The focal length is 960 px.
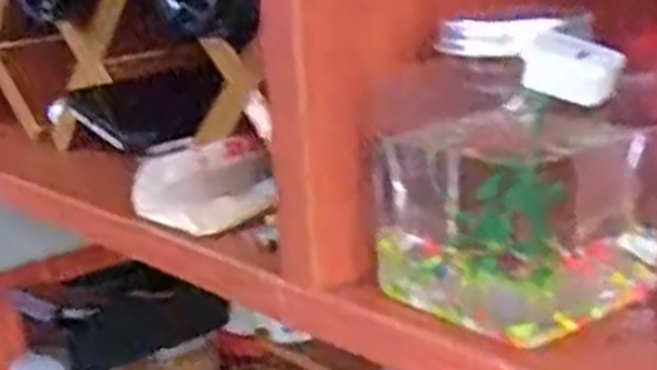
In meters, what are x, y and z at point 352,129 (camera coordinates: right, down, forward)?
(0.009, -0.022, 0.379)

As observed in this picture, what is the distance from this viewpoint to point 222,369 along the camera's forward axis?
0.895 metres

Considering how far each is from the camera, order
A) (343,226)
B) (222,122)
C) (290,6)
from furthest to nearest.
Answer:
(222,122) → (343,226) → (290,6)

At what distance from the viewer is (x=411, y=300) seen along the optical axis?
36.0cm

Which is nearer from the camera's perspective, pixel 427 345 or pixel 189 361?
pixel 427 345

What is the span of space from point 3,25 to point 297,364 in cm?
40.0

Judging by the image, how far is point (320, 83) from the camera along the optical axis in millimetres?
370

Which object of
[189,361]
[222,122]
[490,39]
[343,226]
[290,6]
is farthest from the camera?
[189,361]

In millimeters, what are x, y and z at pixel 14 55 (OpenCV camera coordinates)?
(-234, -96, 722)

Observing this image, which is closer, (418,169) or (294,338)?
(418,169)

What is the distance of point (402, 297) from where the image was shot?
14.31 inches

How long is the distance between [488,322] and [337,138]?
98mm

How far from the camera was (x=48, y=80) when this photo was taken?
0.759m

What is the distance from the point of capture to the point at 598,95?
11.69 inches

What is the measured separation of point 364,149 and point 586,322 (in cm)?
10.7

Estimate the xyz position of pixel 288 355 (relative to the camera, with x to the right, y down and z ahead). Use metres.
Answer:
(-0.037, 0.158, 0.890)

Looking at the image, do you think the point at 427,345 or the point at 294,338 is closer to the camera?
the point at 427,345

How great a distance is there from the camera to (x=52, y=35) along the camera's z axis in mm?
713

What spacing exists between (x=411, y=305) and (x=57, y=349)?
0.564 m

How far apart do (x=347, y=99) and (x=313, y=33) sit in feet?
0.101

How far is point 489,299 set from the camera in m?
0.337

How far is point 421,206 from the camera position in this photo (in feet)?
1.286

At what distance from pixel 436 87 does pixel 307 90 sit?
0.050m
